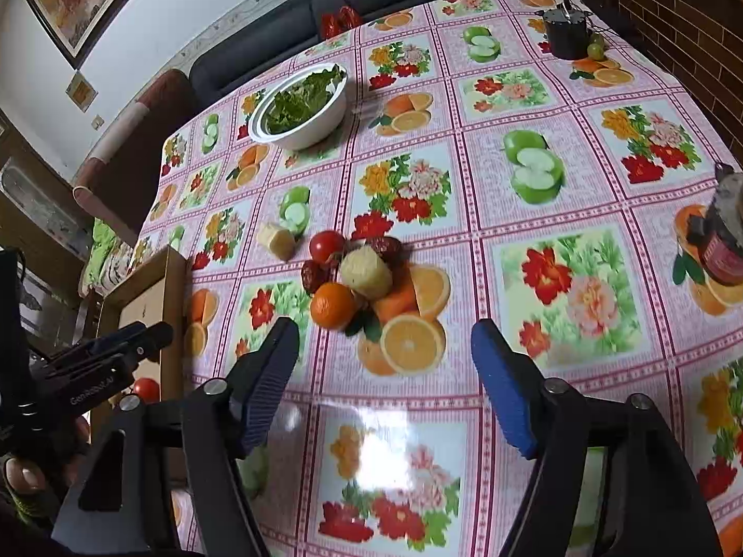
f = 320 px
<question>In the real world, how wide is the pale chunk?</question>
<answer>1.7 inches</answer>
